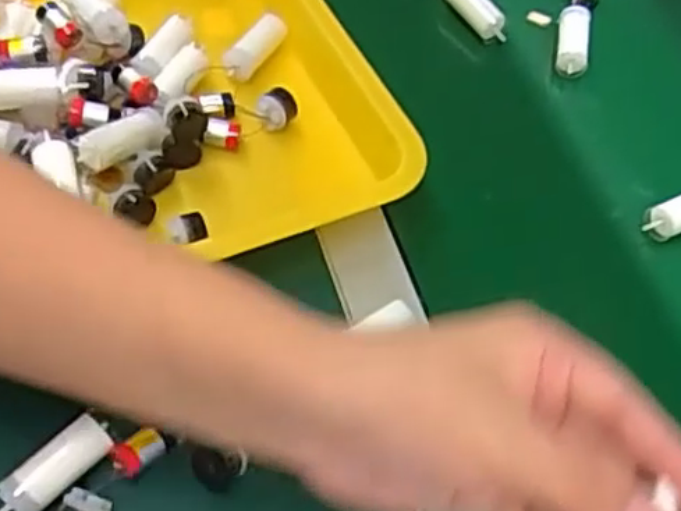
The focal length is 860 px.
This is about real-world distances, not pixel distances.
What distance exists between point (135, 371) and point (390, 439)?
0.095 meters

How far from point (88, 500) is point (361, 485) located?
0.124 meters

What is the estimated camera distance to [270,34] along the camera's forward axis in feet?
1.805

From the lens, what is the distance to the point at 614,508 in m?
0.284

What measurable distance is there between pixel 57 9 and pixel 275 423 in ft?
1.078

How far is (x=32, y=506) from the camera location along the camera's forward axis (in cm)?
36.8

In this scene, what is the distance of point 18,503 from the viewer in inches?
14.43

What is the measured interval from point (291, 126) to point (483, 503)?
28.4cm

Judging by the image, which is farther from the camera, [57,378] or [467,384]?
[57,378]

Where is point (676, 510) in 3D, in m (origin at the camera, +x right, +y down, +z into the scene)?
(0.112, 0.085, 0.285)

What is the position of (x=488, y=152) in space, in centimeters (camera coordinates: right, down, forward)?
(10.8, -7.6, 63.3)

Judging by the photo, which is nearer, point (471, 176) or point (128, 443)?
point (128, 443)

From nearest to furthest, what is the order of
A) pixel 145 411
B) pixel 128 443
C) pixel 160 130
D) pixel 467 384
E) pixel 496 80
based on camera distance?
1. pixel 467 384
2. pixel 145 411
3. pixel 128 443
4. pixel 160 130
5. pixel 496 80

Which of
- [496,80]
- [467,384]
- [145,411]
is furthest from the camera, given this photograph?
[496,80]

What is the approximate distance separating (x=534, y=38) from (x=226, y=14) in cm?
21.7

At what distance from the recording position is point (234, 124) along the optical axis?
1.656 feet

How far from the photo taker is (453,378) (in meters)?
0.291

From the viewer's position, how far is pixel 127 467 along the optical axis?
0.384 meters

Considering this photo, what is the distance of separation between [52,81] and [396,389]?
293mm

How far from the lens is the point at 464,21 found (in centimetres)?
61.5

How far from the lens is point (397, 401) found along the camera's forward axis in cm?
29.3

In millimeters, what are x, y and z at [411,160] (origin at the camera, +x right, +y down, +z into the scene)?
(39, -52, 473)

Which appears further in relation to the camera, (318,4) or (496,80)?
(496,80)
